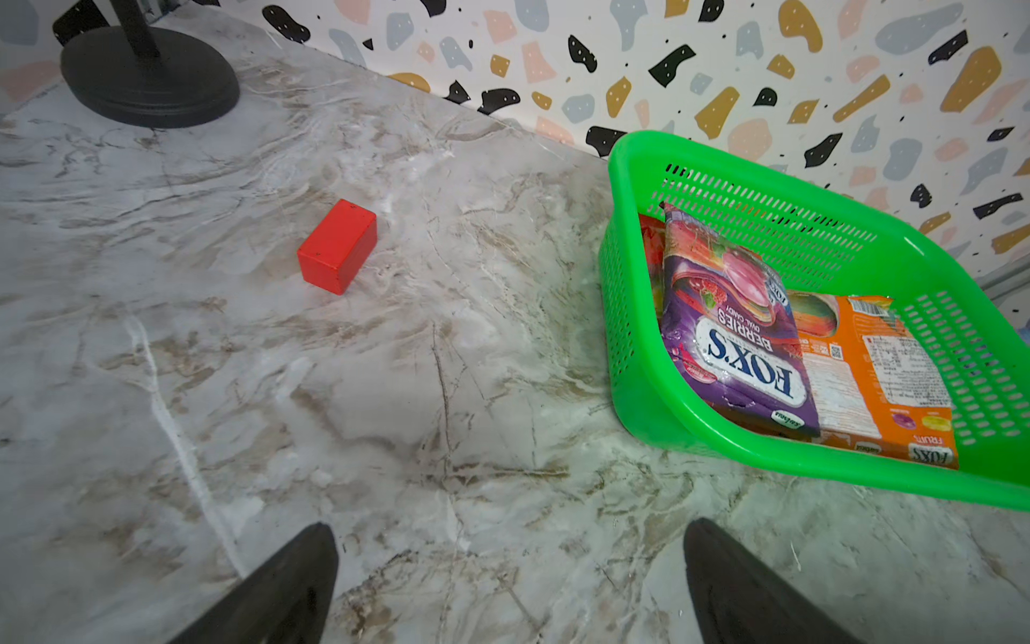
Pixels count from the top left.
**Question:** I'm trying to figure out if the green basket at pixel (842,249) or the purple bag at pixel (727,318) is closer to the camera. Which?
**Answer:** the purple bag

